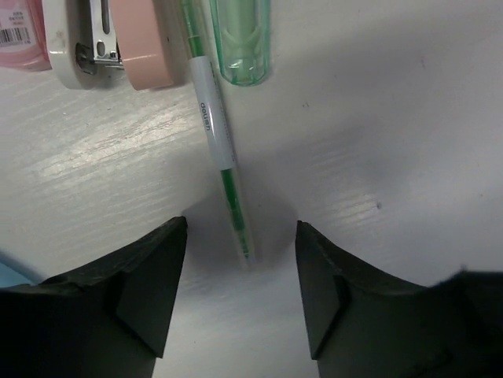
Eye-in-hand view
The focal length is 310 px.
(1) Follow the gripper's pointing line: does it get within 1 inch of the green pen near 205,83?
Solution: no
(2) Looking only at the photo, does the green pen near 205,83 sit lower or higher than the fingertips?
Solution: The green pen near 205,83 is higher in the photo.
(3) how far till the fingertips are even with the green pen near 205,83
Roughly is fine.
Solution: Close to 4 centimetres.
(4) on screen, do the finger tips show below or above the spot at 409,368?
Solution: In the image, the finger tips are above the spot at 409,368.
